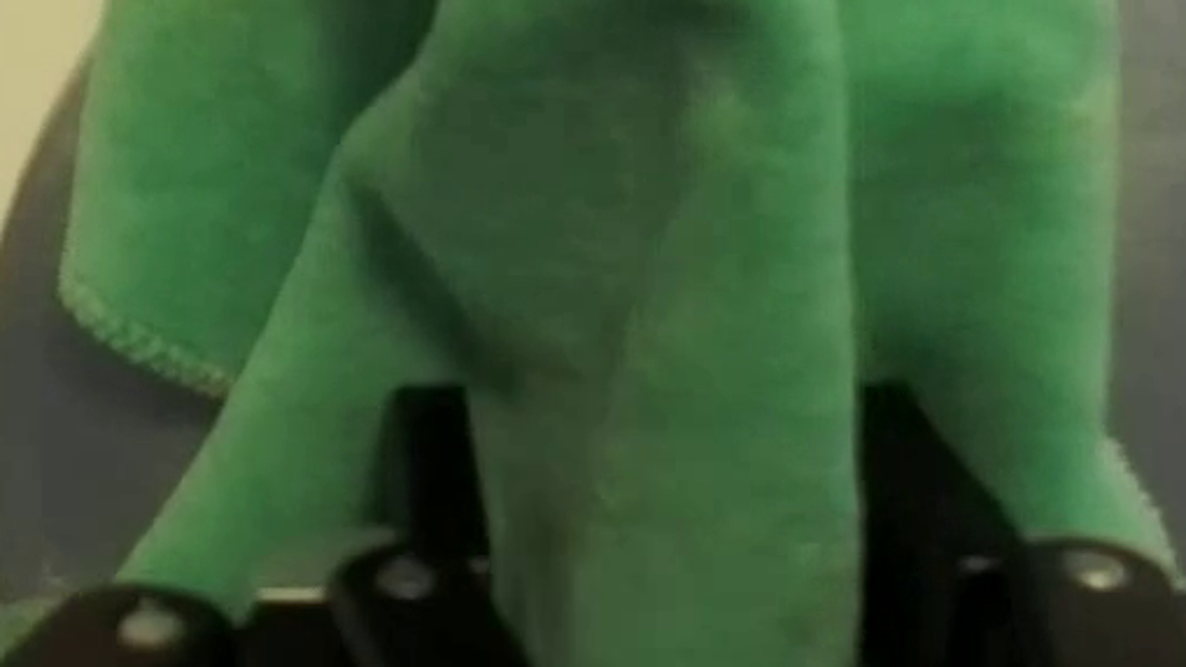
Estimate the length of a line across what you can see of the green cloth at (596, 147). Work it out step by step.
True size ≈ 10.3 cm
Opposite edges: (74, 195), (1118, 101)
Size in pixels = √((1118 - 74)² + (195 - 101)²) = 1048 px
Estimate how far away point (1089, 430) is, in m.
0.150
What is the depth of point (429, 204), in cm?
15.3
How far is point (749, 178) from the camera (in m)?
0.137
